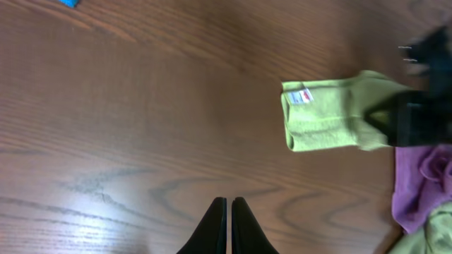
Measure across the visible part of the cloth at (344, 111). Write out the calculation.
True size ≈ 12.9 cm
Edges: (344, 79), (345, 145)
Size in pixels = √((345 − 344)² + (145 − 79)²) = 66 px
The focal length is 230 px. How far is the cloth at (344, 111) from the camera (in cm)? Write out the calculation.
Distance = focal length × true size / size in pixels = 230 × 12.9 / 66 = 45.0 cm
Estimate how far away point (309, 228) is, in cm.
41.2
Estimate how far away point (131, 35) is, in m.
0.342
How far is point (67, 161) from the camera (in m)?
0.311
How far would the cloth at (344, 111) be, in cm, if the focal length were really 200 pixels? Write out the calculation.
Distance = focal length × true size / size in pixels = 200 × 12.9 / 66 = 39.1 cm
